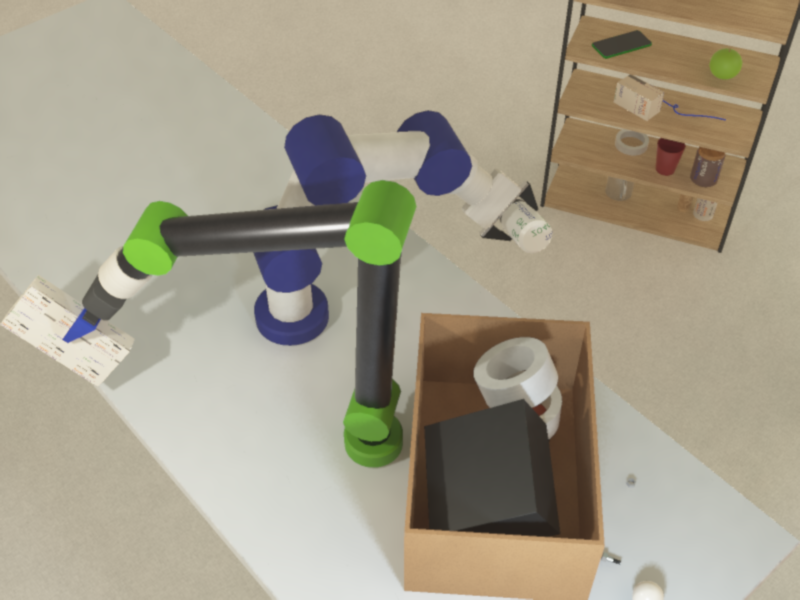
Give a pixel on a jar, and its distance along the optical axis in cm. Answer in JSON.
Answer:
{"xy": [526, 227], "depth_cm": 179.0}

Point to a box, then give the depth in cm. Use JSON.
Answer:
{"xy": [491, 473], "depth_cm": 140.4}

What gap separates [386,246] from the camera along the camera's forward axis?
1.234 meters

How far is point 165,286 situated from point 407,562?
737mm

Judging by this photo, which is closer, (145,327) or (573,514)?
(573,514)

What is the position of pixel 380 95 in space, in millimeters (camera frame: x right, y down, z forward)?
(-69, -724, 3638)

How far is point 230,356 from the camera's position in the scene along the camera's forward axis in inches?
69.01

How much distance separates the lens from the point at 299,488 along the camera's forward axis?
158.2 cm

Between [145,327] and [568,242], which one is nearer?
[145,327]

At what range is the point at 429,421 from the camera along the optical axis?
1.660 metres

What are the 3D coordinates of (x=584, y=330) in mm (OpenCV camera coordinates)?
(285, 47, 1588)

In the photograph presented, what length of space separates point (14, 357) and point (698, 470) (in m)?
1.989

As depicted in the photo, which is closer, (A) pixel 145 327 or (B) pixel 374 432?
(B) pixel 374 432

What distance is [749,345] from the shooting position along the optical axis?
2884mm

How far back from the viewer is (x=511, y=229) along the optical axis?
182.7 centimetres

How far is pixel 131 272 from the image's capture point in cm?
145.3

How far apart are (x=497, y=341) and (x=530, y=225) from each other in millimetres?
267

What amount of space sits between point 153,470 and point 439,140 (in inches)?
53.58

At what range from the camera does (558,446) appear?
1.628 m
